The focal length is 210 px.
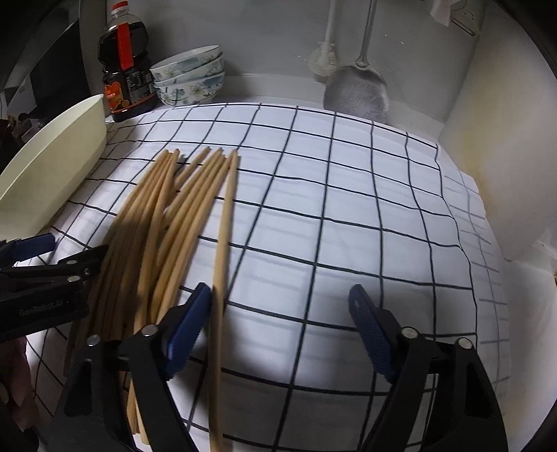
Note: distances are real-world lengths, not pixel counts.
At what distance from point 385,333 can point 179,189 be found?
7.21 inches

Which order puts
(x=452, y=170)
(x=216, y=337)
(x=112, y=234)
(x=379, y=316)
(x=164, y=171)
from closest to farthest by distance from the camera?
(x=379, y=316) < (x=216, y=337) < (x=112, y=234) < (x=164, y=171) < (x=452, y=170)

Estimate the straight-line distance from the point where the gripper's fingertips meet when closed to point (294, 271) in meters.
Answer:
0.02

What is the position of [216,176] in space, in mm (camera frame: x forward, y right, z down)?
(182, -57, -55)

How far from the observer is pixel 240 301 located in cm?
12.2

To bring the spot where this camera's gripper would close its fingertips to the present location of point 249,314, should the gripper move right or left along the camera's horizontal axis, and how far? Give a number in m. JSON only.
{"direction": "left", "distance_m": 0.019}

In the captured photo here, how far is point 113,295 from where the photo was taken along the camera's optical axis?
103 mm

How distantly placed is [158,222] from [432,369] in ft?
0.59

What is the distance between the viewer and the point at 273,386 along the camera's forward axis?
0.10m

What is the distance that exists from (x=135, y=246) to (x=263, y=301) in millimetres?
96

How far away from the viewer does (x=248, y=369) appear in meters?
0.10

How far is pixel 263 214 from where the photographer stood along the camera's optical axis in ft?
0.53

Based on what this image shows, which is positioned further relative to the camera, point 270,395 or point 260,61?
point 260,61

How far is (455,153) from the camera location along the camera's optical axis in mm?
257

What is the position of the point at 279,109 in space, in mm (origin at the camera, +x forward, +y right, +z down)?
(233, 0, -160)

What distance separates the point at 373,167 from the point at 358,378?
0.20 metres

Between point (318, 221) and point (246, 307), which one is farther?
point (318, 221)

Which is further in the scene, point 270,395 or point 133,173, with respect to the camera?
point 133,173

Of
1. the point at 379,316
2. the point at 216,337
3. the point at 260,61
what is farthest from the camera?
the point at 260,61

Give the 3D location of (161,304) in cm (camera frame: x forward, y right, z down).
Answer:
(11.0, -7.1, 4.0)

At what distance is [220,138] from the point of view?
0.22 m

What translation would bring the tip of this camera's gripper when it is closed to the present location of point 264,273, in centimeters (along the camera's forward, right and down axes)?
(0.5, -1.0, -1.4)

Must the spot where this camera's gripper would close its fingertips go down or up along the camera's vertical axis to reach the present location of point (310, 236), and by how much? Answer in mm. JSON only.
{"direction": "up", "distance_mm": 37}

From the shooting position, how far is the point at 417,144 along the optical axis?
21.3 centimetres

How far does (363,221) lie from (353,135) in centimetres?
12.4

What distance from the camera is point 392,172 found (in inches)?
8.06

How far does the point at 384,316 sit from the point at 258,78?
395mm
